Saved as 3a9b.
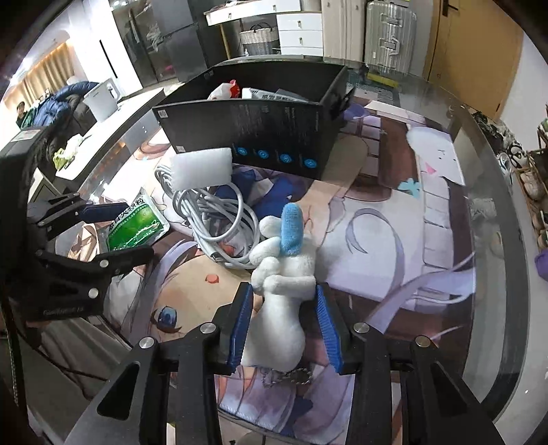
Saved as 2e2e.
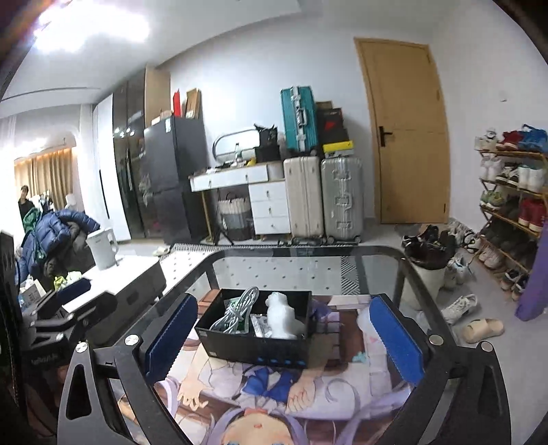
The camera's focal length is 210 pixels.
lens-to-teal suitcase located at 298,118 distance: 1519 millimetres.
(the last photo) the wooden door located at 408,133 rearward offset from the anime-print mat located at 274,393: 1438 millimetres.
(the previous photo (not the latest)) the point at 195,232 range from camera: 143 millimetres.
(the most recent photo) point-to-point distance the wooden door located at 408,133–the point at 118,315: 2613 millimetres.
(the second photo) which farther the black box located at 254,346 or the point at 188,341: The point at 188,341.
